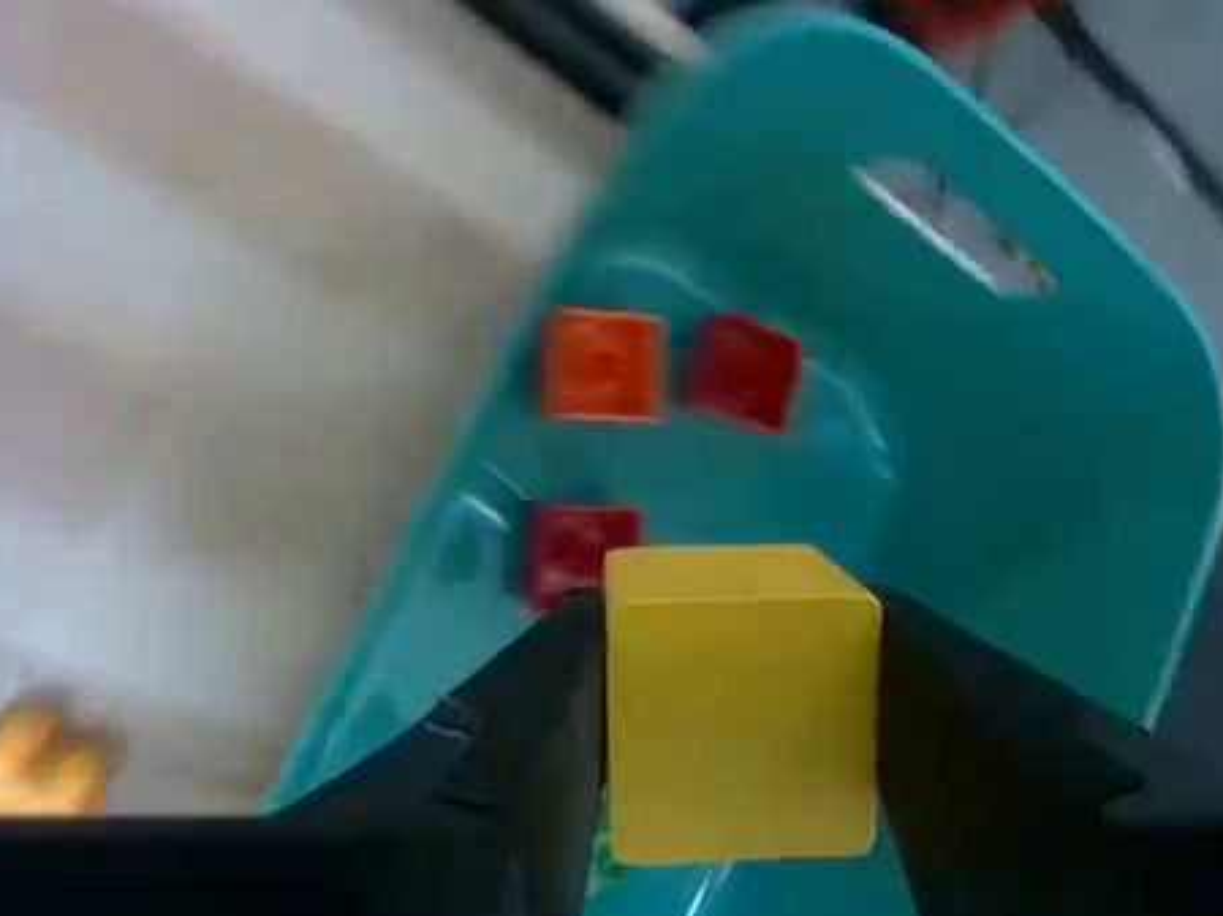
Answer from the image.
<question>need width of the orange block at (601, 341)
No need to be exact.</question>
<answer>Approx. 35 millimeters</answer>
<question>Find the distance between the yellow block at (740, 623) and the camera. No need to be exact.</question>
<answer>Approx. 94 millimeters</answer>
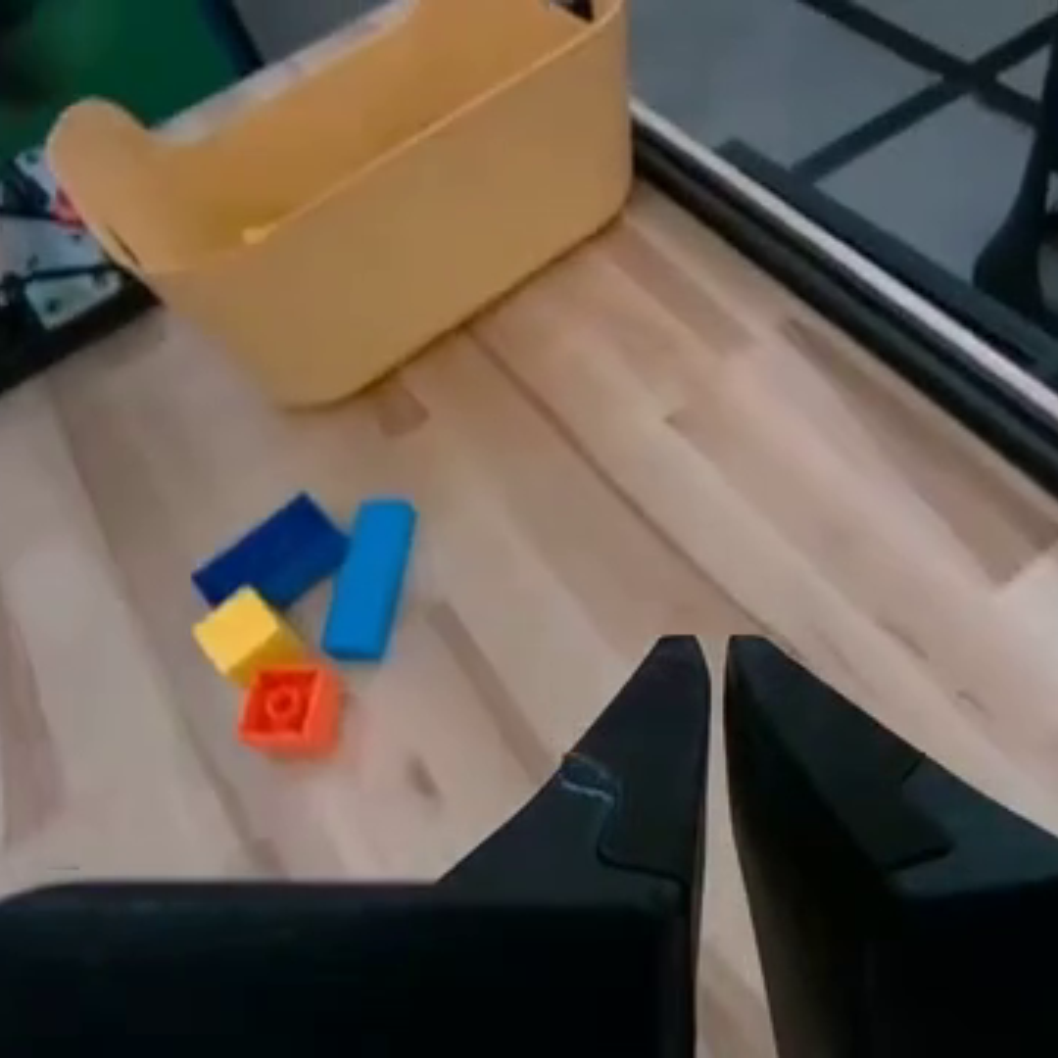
<question>need width of the orange cube
No need to be exact.</question>
<answer>Approx. 39 millimeters</answer>
<question>Find the distance between the yellow bin and the camera. No need to be exact.</question>
<answer>Approx. 413 millimeters</answer>
